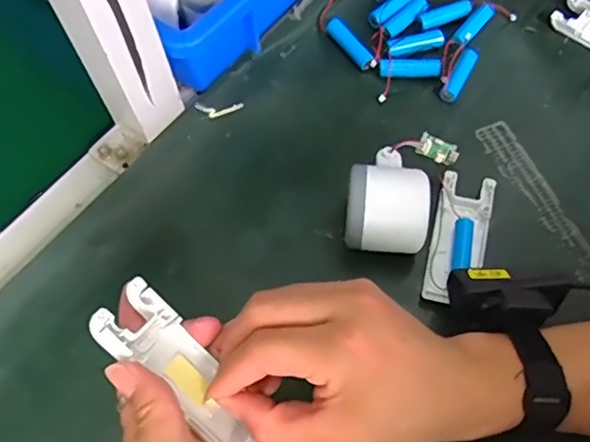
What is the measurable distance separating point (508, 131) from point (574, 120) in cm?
5.7

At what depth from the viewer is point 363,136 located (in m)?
0.47

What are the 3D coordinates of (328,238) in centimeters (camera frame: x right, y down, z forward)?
(2.5, 1.3, 42.7)

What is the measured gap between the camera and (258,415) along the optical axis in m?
0.28

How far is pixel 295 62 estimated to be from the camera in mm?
499

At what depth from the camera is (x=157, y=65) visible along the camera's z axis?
16.38 inches

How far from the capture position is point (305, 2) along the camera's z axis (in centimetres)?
51.8

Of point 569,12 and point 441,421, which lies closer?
point 441,421

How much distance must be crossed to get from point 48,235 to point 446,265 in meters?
0.29

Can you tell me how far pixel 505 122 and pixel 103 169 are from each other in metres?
0.32

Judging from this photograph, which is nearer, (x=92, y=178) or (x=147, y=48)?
(x=147, y=48)

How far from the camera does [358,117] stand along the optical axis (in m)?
0.48

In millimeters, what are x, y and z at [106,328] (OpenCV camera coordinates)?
(-88, 51, 285)

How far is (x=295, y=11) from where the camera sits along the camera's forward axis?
1.687 feet

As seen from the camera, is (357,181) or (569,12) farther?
(569,12)

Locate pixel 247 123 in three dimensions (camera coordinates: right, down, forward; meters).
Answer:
(-0.036, -0.077, 0.475)

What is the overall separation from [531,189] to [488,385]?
20.2 cm

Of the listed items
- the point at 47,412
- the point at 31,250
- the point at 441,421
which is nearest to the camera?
the point at 441,421

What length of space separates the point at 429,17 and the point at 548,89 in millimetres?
120

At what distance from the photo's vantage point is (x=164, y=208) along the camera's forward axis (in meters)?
0.44

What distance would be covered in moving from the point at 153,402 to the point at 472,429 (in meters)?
0.16

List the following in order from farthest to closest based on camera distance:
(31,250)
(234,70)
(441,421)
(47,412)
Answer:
(234,70) > (31,250) > (47,412) > (441,421)

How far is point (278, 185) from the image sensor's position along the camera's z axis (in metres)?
0.45
